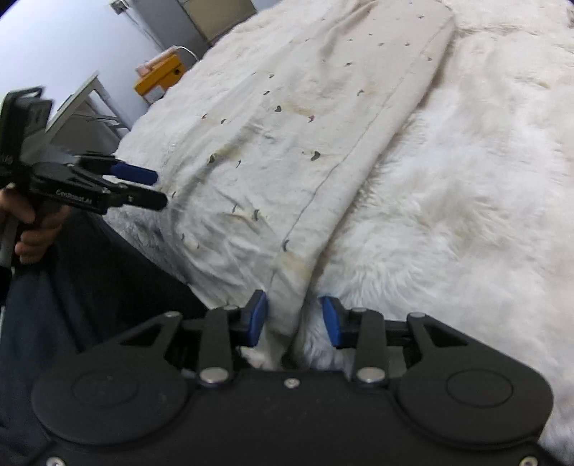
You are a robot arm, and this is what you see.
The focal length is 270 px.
Is it more than 0.5 m from the camera to the yellow box at (159,77)?
Yes
Is it more than 0.27 m from the camera to point (481,222)?
No
Is it more than 0.06 m from the camera to point (467,276)?
Yes
Is it more than 0.022 m from the camera to point (355,398)?
Yes
Is it more than 0.2 m from the camera to point (415,316)?
No
